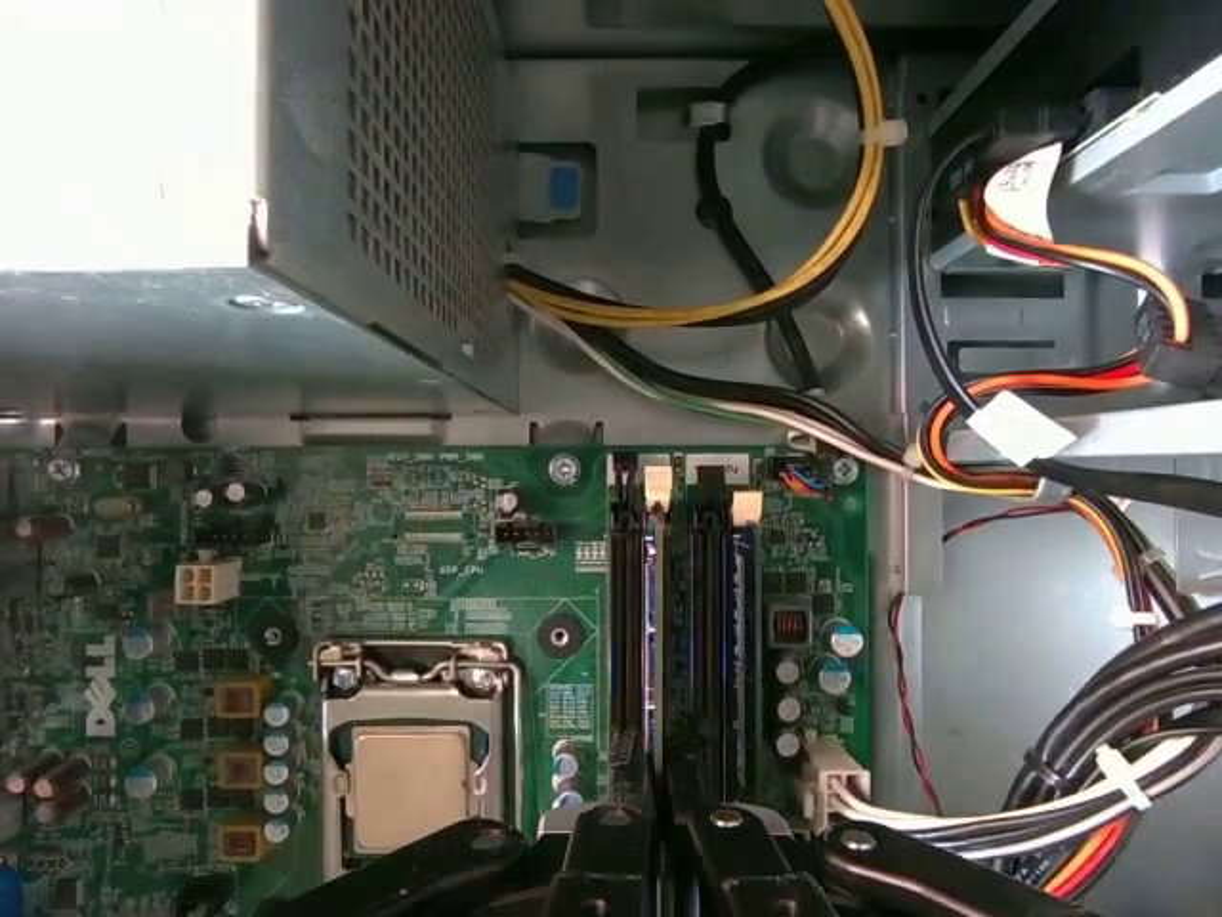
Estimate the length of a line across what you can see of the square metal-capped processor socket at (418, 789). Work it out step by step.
Real size ~ 3.0 cm
Edge pixels: (350, 789), (468, 789)
Size in pixels = 468 - 350 = 118 px
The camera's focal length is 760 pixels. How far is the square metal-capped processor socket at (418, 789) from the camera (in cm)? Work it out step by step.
Distance = focal length * real size / size in pixels = 760 * 3.0 / 118 = 19.3 cm
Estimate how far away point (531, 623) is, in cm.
19.7
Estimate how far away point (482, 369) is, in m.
0.153
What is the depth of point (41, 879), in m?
0.197
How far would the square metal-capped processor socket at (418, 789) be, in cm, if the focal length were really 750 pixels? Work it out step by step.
Distance = focal length * real size / size in pixels = 750 * 3.0 / 118 = 19.1 cm
